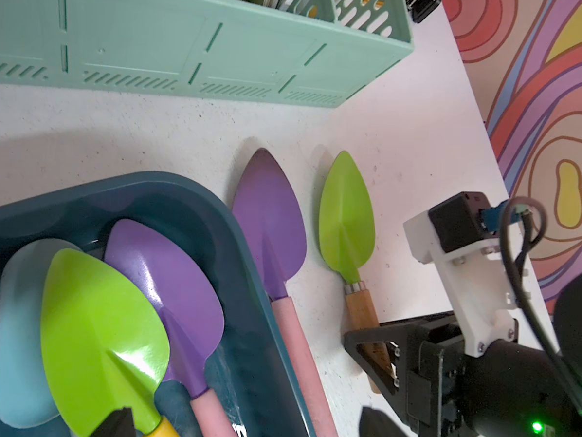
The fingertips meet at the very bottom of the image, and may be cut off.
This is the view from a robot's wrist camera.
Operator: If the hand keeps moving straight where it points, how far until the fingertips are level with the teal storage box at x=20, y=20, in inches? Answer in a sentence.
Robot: The forward distance from the fingertips along the gripper's axis to the teal storage box at x=20, y=20 is 5.0 inches.
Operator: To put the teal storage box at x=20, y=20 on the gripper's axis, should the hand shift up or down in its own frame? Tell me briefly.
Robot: You'd move up.
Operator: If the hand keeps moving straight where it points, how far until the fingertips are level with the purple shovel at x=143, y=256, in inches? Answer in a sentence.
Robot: The forward distance from the fingertips along the gripper's axis to the purple shovel at x=143, y=256 is 4.8 inches.
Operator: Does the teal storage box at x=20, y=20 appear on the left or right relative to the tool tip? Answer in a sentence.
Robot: Measured against the claw, the teal storage box at x=20, y=20 lies left.
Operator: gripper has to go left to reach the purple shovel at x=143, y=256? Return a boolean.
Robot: True
